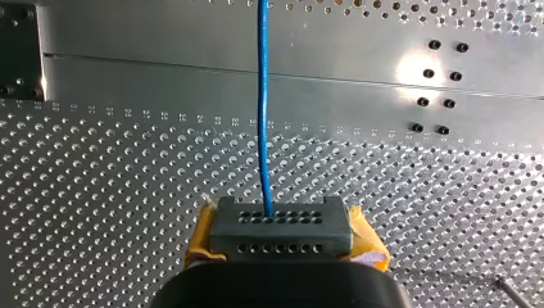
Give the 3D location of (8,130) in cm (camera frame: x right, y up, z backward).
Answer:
(-30.1, 3.9, -43.9)

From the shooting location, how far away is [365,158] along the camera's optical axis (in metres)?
0.452

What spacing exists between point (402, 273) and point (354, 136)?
196 millimetres

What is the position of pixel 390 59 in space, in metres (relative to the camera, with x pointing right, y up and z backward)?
(0.126, 0.114, -0.418)

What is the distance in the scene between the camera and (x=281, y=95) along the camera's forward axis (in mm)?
429

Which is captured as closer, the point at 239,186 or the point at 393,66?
the point at 393,66

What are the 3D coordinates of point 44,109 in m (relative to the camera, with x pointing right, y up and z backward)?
(-0.256, 0.061, -0.433)

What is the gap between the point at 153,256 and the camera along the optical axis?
0.490m

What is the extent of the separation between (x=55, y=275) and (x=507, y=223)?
0.572 meters

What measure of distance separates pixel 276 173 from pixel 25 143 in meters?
0.291

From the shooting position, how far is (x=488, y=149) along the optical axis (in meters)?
0.450

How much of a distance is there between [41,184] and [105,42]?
0.186m

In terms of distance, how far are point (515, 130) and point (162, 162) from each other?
40.8 centimetres

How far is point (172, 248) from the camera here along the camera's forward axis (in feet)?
1.596

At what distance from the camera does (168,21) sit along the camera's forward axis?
0.405m

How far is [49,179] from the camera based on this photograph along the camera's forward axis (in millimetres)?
457

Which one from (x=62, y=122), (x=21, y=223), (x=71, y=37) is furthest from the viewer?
(x=21, y=223)

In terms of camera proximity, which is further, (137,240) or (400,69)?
(137,240)

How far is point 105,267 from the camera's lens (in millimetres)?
494

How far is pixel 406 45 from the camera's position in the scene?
1.358 feet

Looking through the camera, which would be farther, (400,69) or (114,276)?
(114,276)

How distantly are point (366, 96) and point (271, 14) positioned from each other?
0.136 metres

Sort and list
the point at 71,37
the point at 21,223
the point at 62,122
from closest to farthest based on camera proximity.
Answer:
1. the point at 71,37
2. the point at 62,122
3. the point at 21,223
